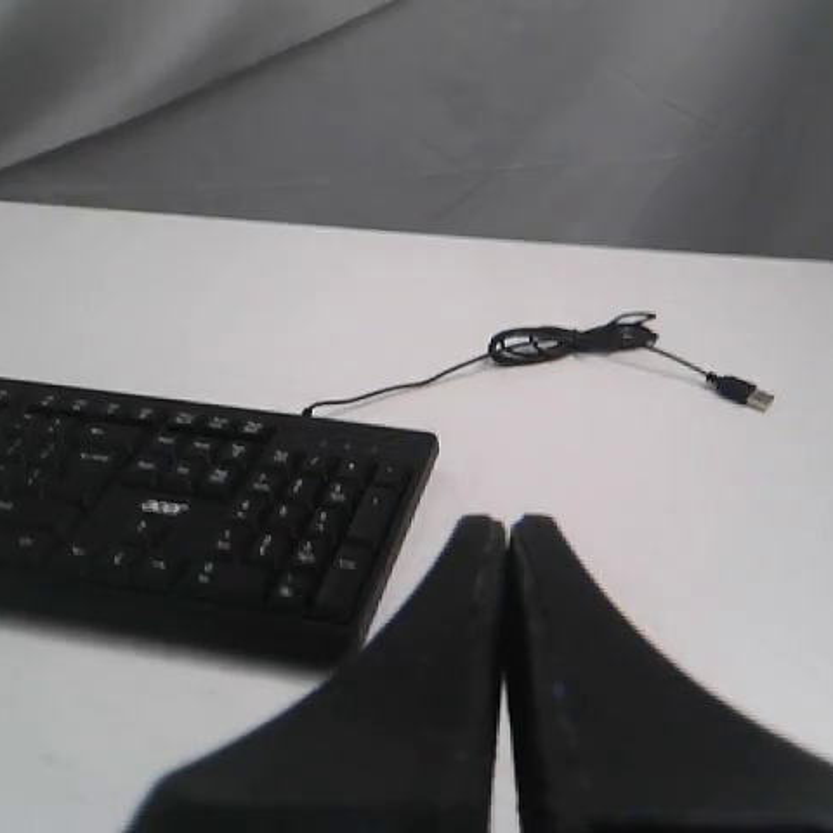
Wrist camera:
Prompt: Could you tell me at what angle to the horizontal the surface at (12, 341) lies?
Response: 0 degrees

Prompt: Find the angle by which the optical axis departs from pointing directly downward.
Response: 53 degrees

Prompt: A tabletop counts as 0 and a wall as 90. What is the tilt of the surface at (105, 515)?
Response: 1 degree

